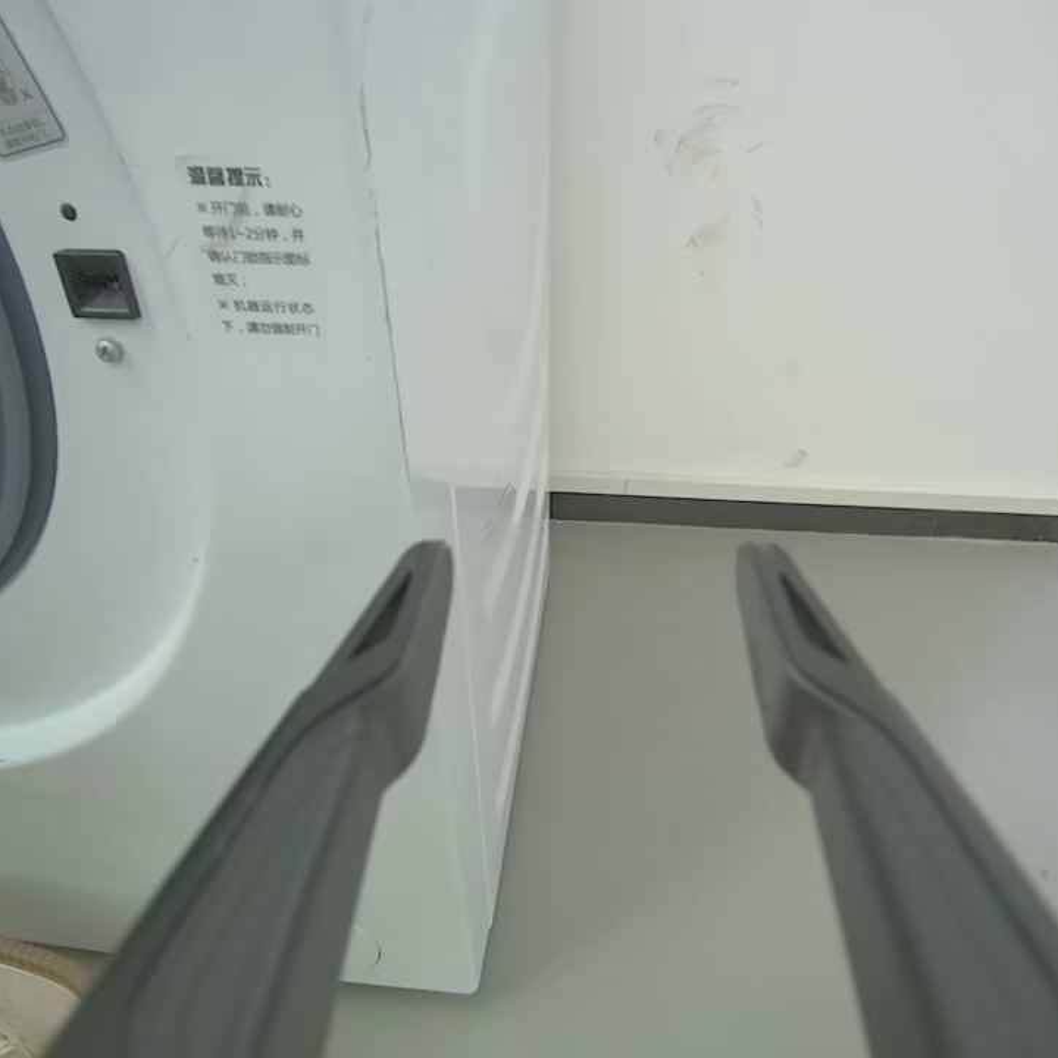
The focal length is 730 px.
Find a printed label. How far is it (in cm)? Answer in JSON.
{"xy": [256, 259], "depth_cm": 20.6}
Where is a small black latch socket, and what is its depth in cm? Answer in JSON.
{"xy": [93, 269], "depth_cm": 23.1}
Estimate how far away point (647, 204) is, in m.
0.768
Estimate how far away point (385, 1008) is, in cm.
48.8
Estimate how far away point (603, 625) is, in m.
0.815
